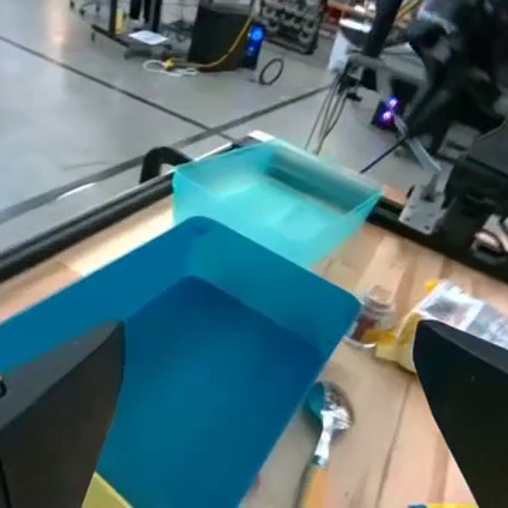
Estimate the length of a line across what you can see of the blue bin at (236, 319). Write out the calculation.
Actual span ≈ 20.1 cm
Edge pixels: (63, 290), (285, 426)
Apparent span = √((285 − 63)² + (426 − 290)²) = 260 px
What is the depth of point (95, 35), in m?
4.974
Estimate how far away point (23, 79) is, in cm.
346.5
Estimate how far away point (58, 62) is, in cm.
398.1
